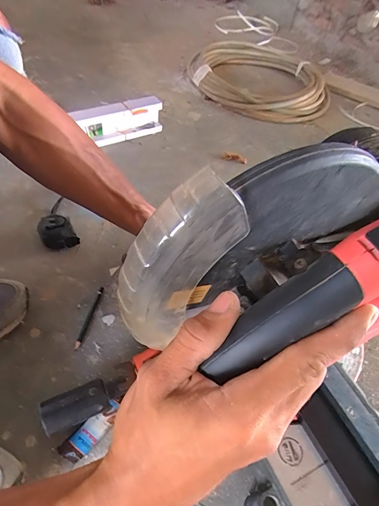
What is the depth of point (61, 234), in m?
0.588
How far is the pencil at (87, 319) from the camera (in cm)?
52.4
